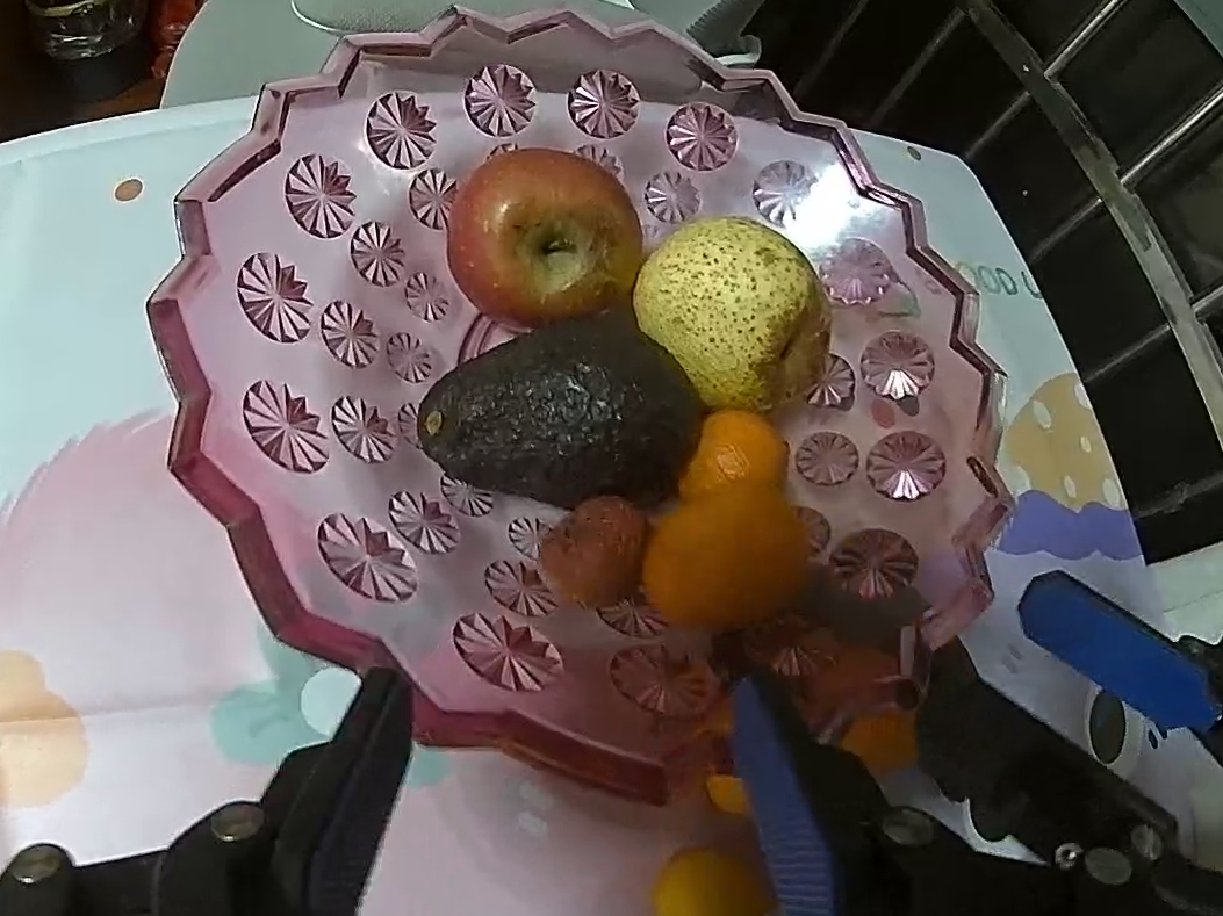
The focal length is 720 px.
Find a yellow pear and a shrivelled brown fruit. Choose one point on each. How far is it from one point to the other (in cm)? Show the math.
Yellow pear: pixel (726, 293), depth ≈ 20.5 cm
Shrivelled brown fruit: pixel (597, 549), depth ≈ 19.3 cm
Gap in the image plane ≈ 8.6 cm
Depth gap = 20.5 - 19.3 = 1.2 cm
Straight-line distance = √(gap in the image plane² + depth gap²) = √(8.6² + 1.2²) = 8.7 cm
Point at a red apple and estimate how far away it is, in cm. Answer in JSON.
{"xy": [545, 240], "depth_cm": 21.4}
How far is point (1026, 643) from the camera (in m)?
0.284
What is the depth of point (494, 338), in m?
0.259
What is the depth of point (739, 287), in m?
0.204
